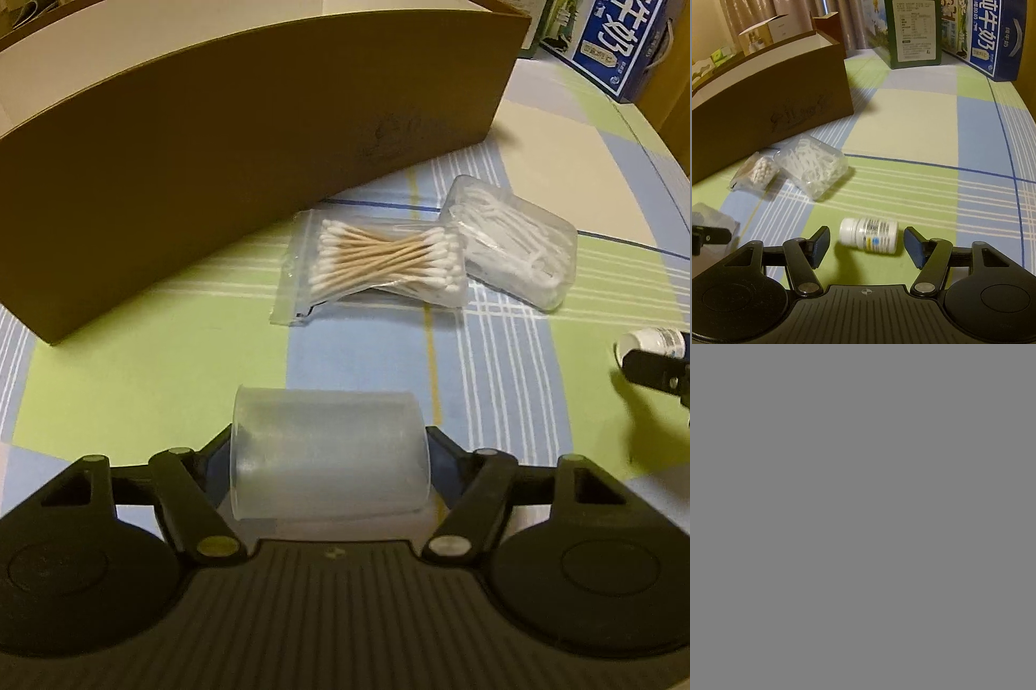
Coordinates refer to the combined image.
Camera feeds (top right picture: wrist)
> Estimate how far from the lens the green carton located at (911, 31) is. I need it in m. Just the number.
0.322
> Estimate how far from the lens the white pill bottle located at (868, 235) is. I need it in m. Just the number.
0.136
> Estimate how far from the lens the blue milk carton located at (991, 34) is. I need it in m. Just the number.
0.262
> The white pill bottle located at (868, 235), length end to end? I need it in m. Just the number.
0.042
